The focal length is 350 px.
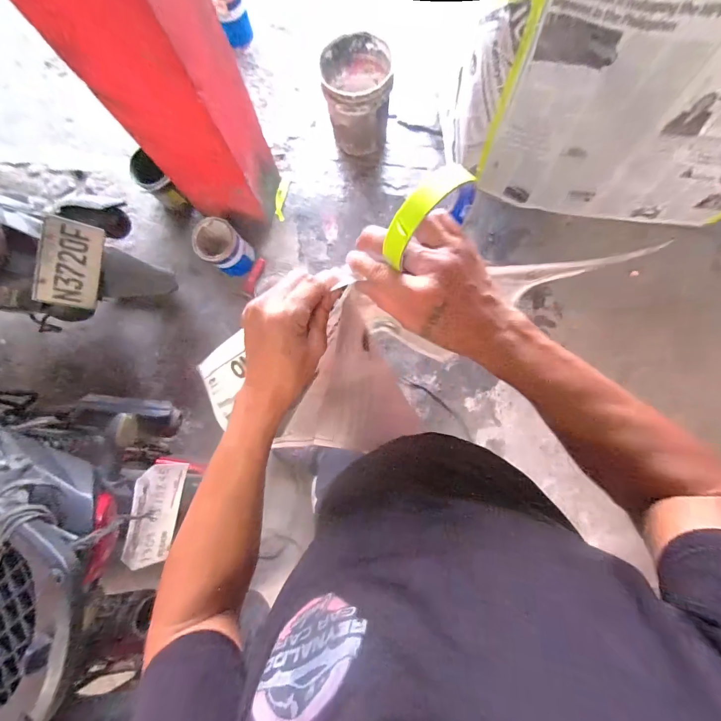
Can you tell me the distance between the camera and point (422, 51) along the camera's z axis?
1.432 metres

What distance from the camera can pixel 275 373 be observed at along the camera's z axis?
12.38 inches

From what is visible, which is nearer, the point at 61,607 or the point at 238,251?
the point at 61,607

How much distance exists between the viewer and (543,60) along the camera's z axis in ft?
2.191

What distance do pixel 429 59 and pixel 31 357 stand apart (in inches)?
80.67

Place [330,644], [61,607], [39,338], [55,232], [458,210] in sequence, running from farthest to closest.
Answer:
[39,338], [55,232], [61,607], [458,210], [330,644]

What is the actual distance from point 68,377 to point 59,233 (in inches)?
25.44

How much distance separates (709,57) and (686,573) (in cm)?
81.8

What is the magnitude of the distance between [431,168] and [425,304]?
1.548 meters

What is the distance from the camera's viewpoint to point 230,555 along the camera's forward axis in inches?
13.18

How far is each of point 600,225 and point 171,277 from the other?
1.730 metres

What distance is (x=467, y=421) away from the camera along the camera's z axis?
1.382 m

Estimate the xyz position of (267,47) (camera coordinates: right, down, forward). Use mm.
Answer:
(-415, -1398, 1552)

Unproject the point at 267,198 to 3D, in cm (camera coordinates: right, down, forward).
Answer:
(-37.8, -65.5, 140.7)

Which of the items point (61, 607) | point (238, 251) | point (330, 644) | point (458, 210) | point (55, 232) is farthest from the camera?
point (238, 251)

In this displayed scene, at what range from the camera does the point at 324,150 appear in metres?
1.515

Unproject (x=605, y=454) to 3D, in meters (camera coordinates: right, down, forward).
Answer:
(0.227, 0.088, 0.323)

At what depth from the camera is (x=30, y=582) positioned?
393 millimetres

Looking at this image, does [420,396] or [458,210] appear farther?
[420,396]

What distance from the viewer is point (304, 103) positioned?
1.553 meters

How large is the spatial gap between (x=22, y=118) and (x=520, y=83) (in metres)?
1.933

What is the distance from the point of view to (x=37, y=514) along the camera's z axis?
421mm

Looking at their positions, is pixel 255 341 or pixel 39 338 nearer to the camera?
pixel 255 341
